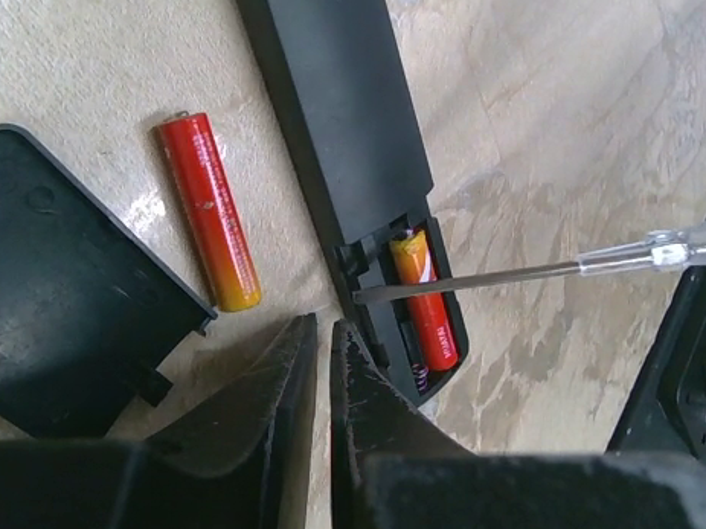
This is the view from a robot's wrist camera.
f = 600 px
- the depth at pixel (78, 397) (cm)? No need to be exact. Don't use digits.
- eleven centimetres
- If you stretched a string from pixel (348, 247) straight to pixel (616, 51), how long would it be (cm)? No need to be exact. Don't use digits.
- eighteen centimetres
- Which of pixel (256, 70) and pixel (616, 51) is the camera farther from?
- pixel (616, 51)
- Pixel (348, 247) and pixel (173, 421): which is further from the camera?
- pixel (348, 247)
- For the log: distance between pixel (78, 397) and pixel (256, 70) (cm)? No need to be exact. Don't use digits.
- eight centimetres
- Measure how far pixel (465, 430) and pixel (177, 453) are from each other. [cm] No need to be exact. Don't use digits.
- four centimetres
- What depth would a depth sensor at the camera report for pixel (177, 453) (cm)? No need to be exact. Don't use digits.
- seven centimetres
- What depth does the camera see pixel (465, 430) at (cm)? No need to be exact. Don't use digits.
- eight centimetres
